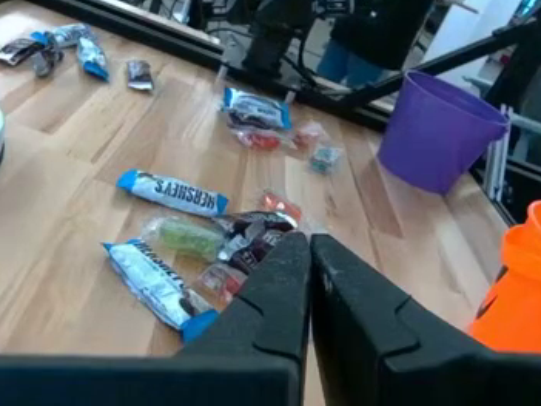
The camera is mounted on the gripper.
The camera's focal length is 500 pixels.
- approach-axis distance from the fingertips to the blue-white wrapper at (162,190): 286 mm
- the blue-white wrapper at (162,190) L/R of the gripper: left
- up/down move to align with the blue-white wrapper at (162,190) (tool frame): 99 mm down
